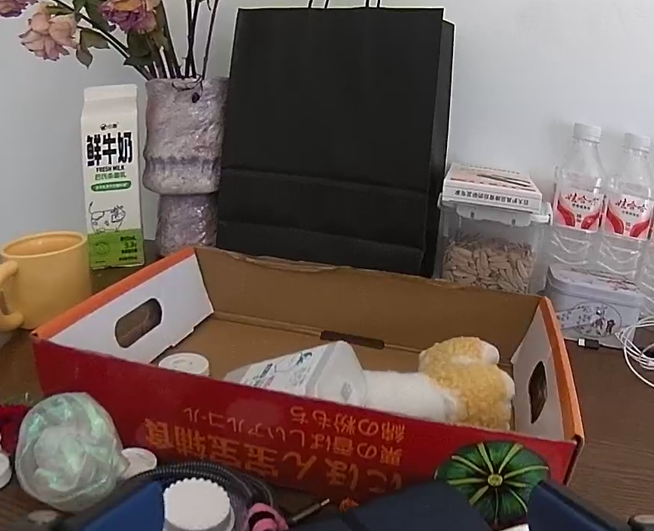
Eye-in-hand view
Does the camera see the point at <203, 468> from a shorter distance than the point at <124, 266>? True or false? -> True
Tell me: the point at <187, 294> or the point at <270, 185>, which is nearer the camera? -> The point at <187, 294>
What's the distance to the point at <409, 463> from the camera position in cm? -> Around 27.0 centimetres
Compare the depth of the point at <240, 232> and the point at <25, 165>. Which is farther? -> The point at <25, 165>
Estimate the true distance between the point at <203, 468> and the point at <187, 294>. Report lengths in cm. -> Around 23.3 centimetres
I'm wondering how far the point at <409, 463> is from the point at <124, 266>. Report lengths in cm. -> Around 53.2 centimetres
